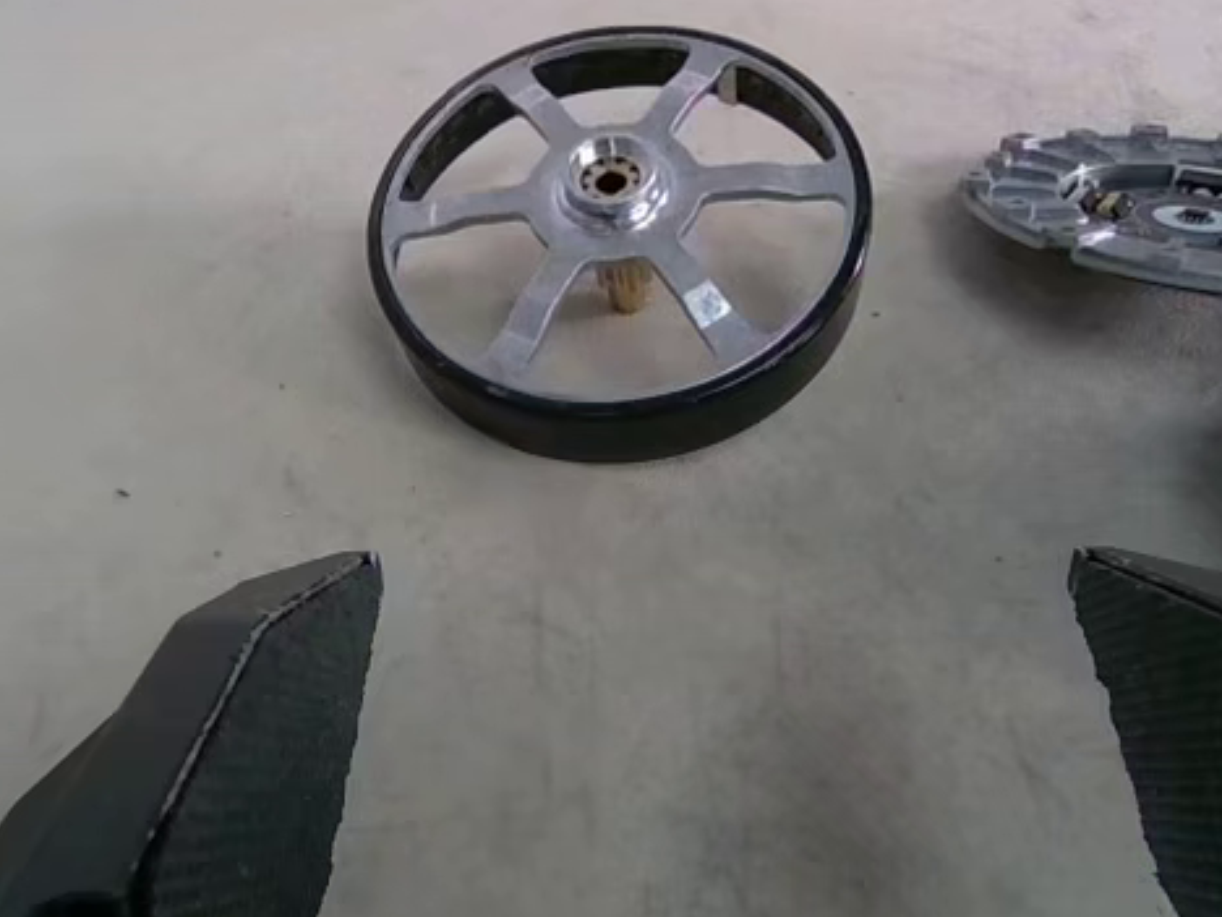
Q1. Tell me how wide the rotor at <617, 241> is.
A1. 0.07 metres

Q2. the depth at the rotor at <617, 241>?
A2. 0.15 metres

